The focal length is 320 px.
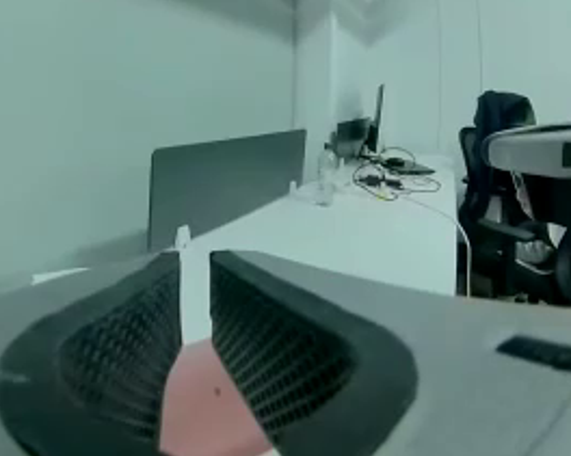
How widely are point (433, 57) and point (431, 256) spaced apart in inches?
79.07

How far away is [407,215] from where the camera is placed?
1.186 metres

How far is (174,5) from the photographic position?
83.9 centimetres

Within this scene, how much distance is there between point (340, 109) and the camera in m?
1.850

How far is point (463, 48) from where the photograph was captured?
214.4cm

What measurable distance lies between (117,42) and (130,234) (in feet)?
1.968

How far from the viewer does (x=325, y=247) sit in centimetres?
90.3

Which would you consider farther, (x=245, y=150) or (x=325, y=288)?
(x=245, y=150)

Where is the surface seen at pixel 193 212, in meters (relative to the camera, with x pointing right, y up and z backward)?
(-0.220, 0.030, -0.799)

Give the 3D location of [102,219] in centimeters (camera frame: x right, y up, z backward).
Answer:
(-51.1, -0.4, -86.7)

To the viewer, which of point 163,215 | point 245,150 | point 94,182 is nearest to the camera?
point 163,215

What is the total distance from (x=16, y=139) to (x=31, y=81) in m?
0.146

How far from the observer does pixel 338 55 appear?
1691mm

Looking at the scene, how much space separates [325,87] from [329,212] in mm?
838

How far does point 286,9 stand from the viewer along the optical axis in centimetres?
148.0

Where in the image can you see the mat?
(204, 400)

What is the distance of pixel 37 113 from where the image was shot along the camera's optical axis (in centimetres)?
59.0

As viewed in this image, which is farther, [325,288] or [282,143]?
[282,143]
